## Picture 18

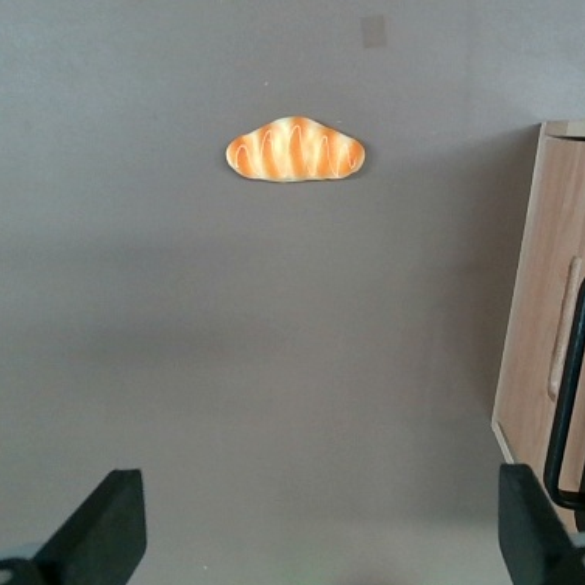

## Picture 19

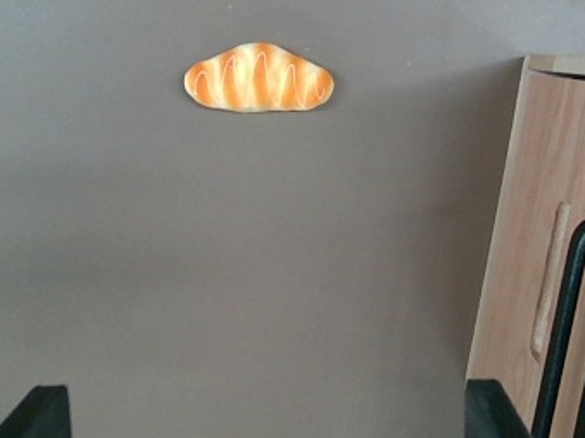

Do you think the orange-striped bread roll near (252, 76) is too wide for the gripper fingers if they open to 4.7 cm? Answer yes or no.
Yes.
